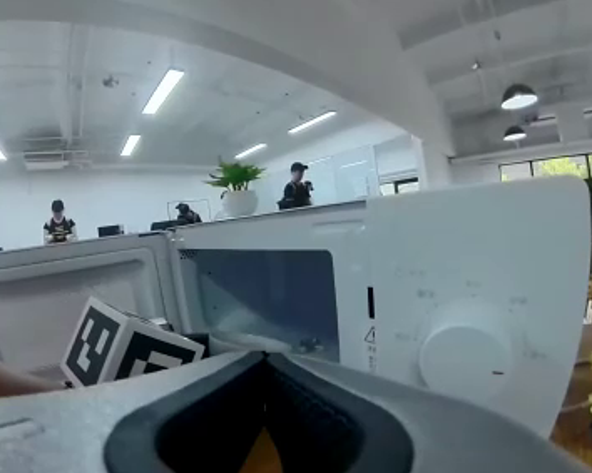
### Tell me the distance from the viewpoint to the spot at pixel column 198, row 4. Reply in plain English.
Estimated at 1.06 m.

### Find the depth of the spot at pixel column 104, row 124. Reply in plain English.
That's 3.66 m.

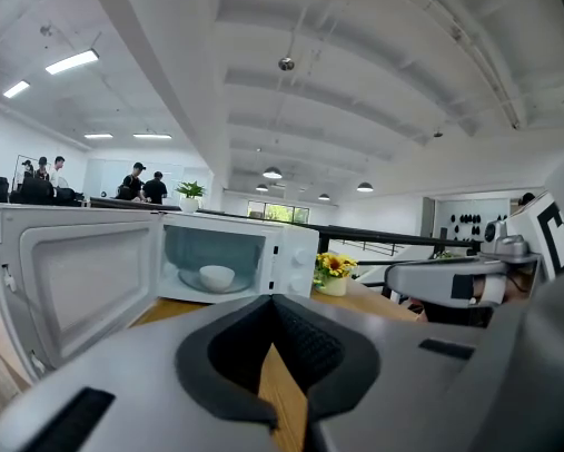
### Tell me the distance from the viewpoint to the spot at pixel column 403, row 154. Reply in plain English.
Estimated at 4.43 m.

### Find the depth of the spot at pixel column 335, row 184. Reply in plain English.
That's 6.29 m.

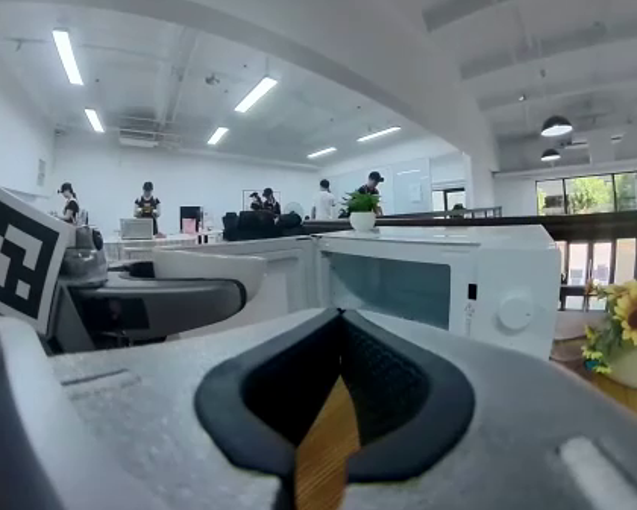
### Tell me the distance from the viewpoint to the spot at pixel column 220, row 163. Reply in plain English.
Estimated at 5.04 m.

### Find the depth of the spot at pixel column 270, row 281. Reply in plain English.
That's 0.47 m.

